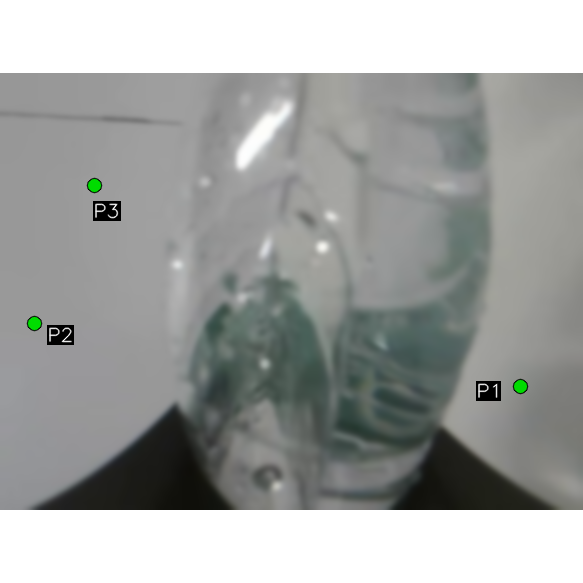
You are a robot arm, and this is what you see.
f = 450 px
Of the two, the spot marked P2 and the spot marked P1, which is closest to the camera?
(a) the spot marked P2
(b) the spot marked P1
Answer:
b
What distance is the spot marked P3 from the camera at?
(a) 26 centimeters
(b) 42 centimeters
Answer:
b
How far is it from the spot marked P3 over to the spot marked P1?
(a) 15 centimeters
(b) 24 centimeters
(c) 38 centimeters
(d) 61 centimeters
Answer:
c
